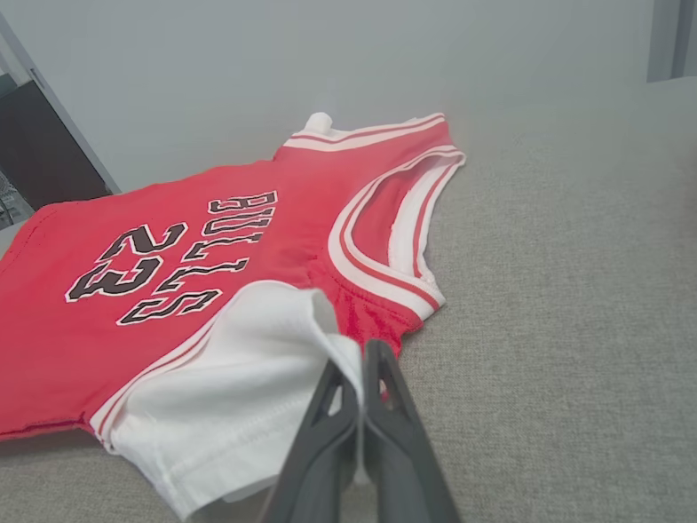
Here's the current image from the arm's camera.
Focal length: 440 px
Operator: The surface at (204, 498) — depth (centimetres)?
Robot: approx. 13.3 centimeters
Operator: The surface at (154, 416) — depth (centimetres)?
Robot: approx. 14.8 centimeters
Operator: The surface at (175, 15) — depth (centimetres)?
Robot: approx. 65.3 centimeters
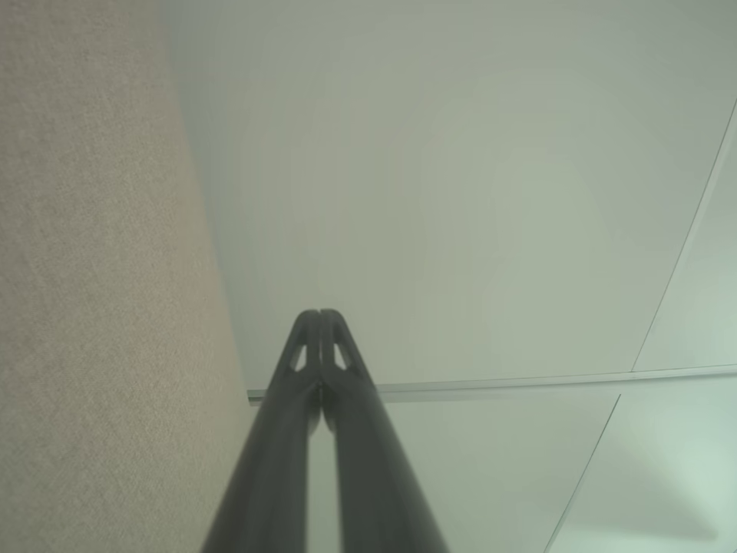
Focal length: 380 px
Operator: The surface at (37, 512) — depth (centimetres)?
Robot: approx. 14.6 centimeters
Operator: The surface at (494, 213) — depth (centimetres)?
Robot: approx. 66.8 centimeters
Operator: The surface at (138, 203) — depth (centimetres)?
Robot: approx. 23.3 centimeters
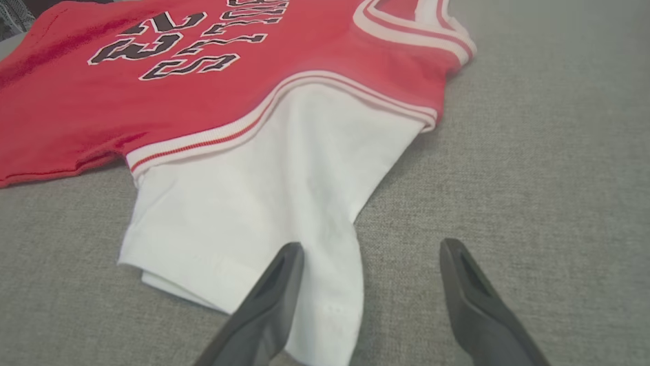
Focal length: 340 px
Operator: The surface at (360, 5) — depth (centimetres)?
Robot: approx. 25.1 centimeters
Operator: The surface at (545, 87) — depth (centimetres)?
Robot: approx. 15.4 centimeters
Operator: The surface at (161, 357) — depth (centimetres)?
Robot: approx. 12.4 centimeters
